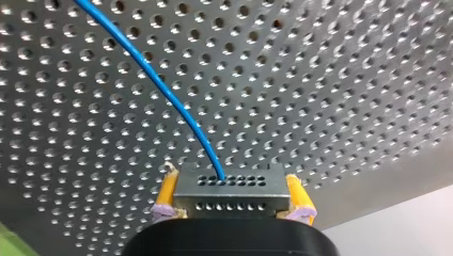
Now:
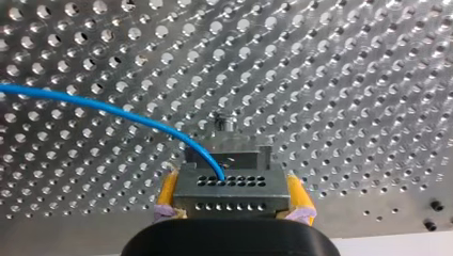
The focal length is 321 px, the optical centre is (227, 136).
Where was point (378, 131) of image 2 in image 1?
out of view
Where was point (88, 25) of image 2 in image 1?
out of view
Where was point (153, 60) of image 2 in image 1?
out of view
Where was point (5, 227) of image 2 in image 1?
[330, 193]
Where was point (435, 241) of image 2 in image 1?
out of view
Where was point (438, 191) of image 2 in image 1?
out of view
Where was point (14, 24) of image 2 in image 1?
out of view
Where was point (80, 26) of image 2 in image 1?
out of view
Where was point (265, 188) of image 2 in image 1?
moved
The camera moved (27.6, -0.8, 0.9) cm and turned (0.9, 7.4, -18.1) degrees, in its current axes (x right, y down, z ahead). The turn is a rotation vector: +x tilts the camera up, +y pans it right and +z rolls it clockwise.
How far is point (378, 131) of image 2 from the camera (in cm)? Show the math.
Same point in image 1: out of view, so can't triangulate
Estimated depth ≈ 28.8 cm
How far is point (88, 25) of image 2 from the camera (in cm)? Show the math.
Same point in image 1: out of view, so can't triangulate
Estimated depth ≈ 23.5 cm
